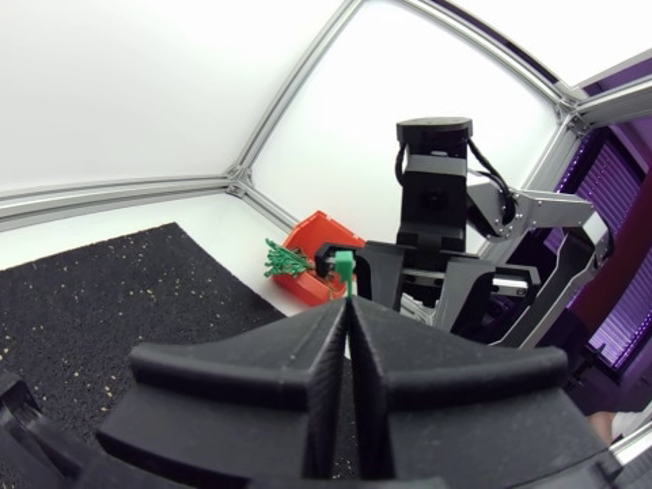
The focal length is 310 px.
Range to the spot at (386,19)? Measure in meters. 0.69 m.
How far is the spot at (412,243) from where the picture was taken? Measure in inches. 8 in.
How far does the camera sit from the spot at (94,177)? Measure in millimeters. 419 mm.
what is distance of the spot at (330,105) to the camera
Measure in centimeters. 79 cm.
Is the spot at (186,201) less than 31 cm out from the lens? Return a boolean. False
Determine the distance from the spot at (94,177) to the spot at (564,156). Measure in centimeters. 109 cm.
